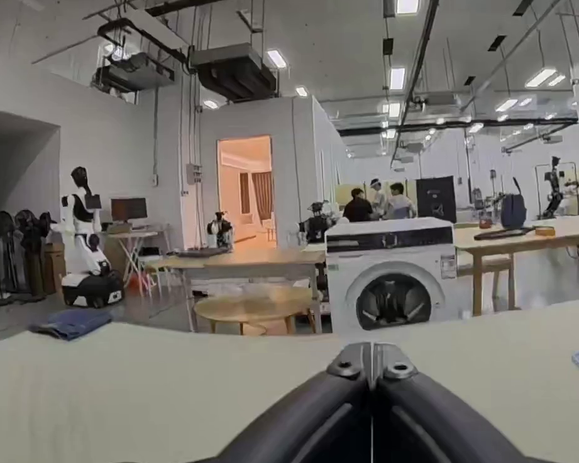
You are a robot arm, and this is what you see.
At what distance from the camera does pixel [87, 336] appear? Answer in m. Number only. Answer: 1.139
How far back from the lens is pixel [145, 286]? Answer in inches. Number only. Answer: 181.8
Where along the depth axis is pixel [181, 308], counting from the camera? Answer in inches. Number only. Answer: 147.2
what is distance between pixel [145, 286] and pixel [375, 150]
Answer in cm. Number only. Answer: 607.4
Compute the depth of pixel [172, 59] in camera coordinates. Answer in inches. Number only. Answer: 247.4
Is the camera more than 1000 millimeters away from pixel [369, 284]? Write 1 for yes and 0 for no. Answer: 1
